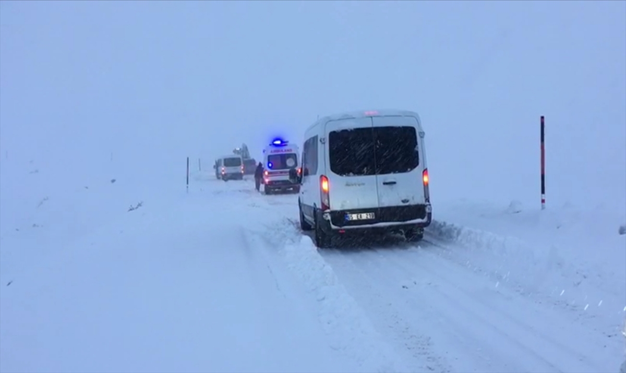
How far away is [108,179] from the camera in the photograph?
126 ft

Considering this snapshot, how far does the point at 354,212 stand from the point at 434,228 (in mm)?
3005

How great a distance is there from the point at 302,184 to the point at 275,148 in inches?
681

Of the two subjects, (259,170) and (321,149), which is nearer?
(321,149)

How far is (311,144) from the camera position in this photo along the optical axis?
13547 mm

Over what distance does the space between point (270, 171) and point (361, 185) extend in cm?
1986

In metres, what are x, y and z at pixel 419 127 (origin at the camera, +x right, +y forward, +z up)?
(2.08, 11.94, 1.15)

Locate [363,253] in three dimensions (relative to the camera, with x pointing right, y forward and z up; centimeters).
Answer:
(94, 1150, -125)

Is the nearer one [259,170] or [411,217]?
[411,217]

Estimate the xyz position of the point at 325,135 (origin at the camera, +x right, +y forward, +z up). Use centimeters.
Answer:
(25, 1187, 98)

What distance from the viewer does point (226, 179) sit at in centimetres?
5212

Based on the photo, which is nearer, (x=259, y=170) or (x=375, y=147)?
(x=375, y=147)

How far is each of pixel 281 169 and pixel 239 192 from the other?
104 inches

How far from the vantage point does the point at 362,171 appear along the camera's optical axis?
1174cm

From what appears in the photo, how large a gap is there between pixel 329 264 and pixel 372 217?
170 cm

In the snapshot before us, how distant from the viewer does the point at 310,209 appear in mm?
13523

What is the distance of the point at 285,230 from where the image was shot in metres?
15.0

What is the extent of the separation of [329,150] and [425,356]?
6602 mm

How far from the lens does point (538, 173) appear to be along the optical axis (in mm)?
26297

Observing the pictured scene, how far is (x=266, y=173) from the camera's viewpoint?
102 ft

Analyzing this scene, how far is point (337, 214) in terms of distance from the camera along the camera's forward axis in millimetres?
11617
